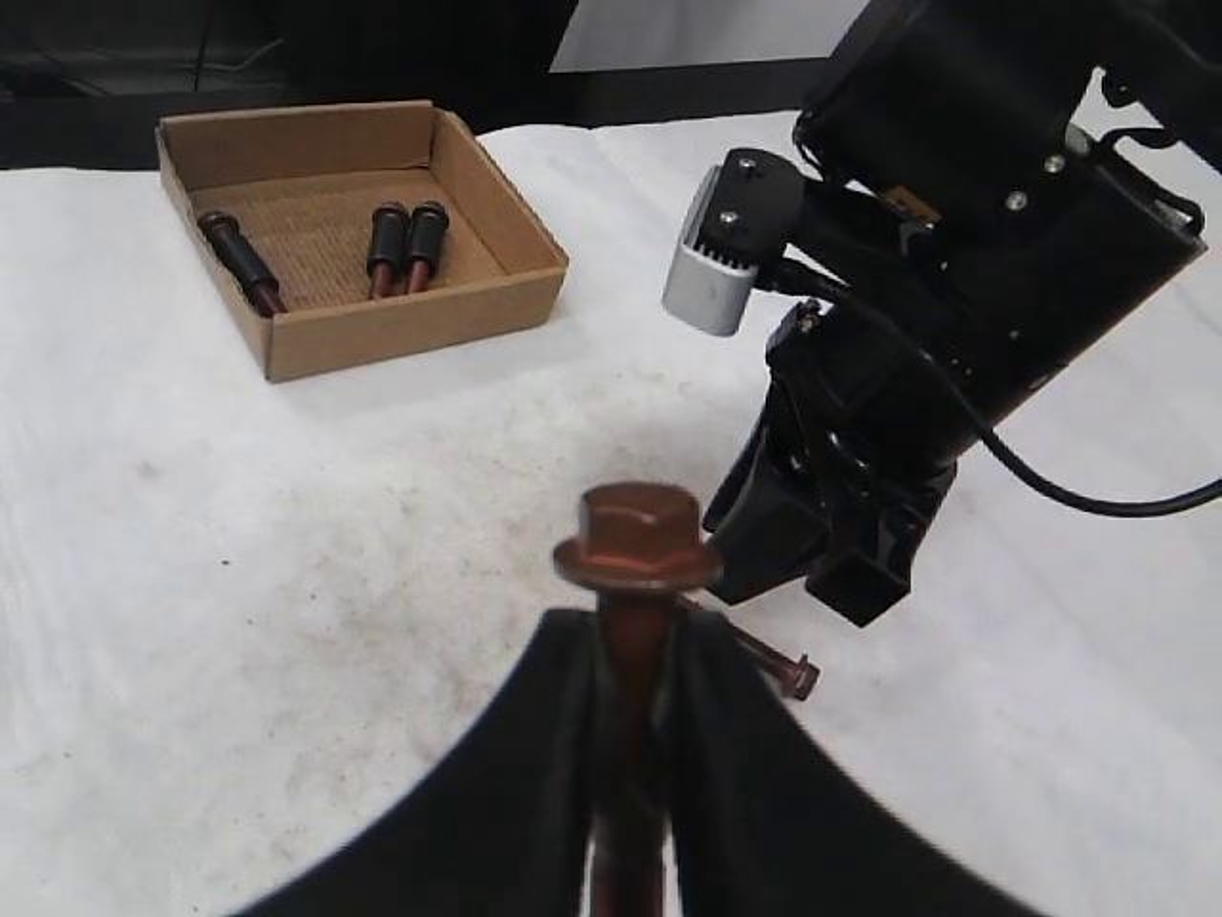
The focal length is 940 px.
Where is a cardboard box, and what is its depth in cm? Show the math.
Position in the image: (302, 176)
Edge pixels: (200, 254), (517, 191)
Size in pixels = sqrt((517 - 200)^2 + (254 - 191)^2) = 323 px
Physical size ≈ 16.6 cm
Distance from the camera = focal length * physical size / size in pixels = 940 * 16.6 / 323 = 48.3 cm
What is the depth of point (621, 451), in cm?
46.3
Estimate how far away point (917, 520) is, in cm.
27.1
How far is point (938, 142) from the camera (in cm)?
24.3
